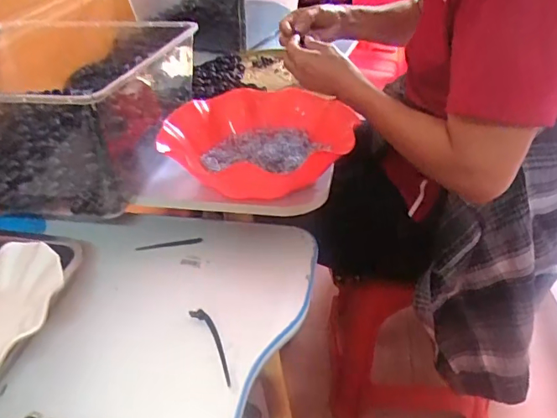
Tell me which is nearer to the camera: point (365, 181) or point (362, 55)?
point (365, 181)

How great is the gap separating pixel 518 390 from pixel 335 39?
0.673m

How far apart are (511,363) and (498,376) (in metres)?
0.034

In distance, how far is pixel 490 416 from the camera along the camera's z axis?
3.534 ft

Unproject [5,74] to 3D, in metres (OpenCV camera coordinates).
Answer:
(-0.396, -0.195, 0.710)

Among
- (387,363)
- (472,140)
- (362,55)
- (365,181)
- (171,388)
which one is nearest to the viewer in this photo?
(171,388)

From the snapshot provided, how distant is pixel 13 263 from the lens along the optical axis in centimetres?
49.9

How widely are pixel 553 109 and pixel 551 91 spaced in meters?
0.022

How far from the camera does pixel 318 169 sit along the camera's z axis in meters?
0.515

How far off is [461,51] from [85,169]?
1.511 feet

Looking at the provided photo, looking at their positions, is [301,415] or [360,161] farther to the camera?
[301,415]

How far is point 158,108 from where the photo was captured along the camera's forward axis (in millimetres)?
625

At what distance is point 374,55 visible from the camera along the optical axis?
8.489 ft

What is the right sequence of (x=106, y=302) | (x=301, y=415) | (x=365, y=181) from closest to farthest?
(x=106, y=302) → (x=365, y=181) → (x=301, y=415)

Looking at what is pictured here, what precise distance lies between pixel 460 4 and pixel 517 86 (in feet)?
0.378

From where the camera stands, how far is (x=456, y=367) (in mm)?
855

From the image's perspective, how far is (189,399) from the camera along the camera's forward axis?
0.444 metres

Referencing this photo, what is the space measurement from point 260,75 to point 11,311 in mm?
584

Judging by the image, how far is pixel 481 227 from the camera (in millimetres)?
704

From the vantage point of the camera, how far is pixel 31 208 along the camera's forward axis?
55.6 centimetres

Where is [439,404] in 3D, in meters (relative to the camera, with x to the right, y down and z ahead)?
(0.339, 0.411, 1.033)

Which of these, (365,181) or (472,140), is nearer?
(472,140)

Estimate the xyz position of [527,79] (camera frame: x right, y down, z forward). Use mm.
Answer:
(283, -148, 558)
